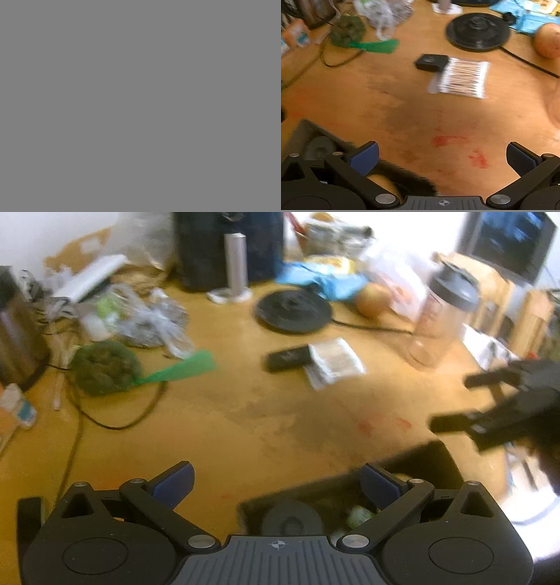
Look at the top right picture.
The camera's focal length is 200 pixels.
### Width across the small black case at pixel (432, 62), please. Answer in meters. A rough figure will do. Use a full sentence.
In reality, the small black case at pixel (432, 62) is 0.03 m wide.

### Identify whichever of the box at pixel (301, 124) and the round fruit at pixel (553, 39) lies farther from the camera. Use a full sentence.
From the camera's viewpoint, the farther of the box at pixel (301, 124) and the round fruit at pixel (553, 39) is the round fruit.

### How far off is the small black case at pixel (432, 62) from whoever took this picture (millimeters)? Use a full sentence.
Looking through the camera, the small black case at pixel (432, 62) is about 340 mm away.

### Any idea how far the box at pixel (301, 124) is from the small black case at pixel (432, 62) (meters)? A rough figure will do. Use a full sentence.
The segment joining the box at pixel (301, 124) and the small black case at pixel (432, 62) has a length of 0.24 m.

